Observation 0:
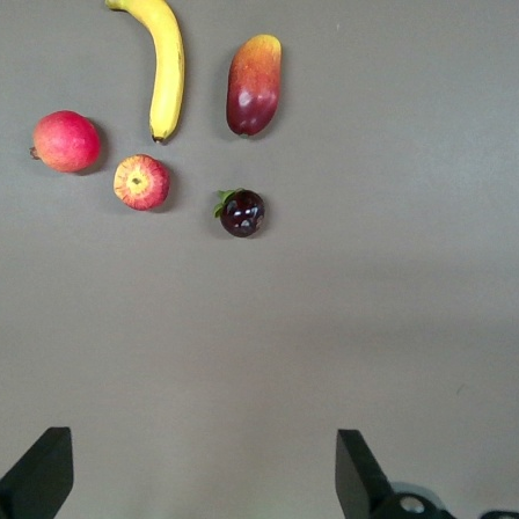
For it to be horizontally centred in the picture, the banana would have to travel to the right.
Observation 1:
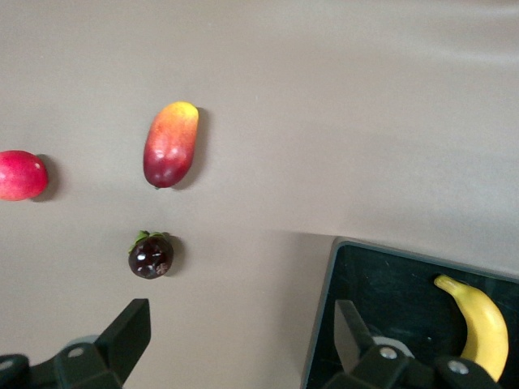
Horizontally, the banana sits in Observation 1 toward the right.
